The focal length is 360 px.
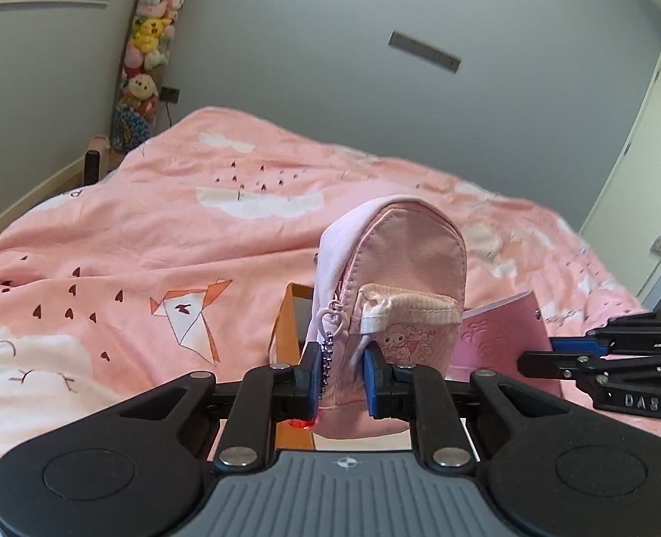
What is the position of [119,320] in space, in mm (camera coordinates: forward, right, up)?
(352, -234, -58)

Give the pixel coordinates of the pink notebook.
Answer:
(501, 333)

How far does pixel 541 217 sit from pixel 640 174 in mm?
1387

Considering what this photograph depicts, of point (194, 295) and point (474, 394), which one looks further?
point (194, 295)

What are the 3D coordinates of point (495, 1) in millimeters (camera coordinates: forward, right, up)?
(1506, 924, 1527)

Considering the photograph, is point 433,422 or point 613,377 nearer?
point 433,422

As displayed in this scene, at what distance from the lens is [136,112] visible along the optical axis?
162.9 centimetres

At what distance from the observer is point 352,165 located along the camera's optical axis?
95.7 centimetres

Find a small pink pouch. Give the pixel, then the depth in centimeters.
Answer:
(394, 275), 14.5 centimeters

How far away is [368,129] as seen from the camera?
1.96 m

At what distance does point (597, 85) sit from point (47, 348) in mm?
2790

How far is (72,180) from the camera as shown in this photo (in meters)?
1.47

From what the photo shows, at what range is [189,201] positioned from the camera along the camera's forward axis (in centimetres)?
53.6

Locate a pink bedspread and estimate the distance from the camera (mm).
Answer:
(150, 240), 443 mm

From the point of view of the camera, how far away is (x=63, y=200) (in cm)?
39.8

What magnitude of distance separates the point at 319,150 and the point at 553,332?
2.451ft

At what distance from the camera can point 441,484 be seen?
0.05m

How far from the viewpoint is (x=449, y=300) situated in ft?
0.50

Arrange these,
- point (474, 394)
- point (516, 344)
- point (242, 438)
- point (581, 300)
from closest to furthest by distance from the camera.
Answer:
point (242, 438)
point (474, 394)
point (516, 344)
point (581, 300)

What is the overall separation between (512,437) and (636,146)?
9.442 feet
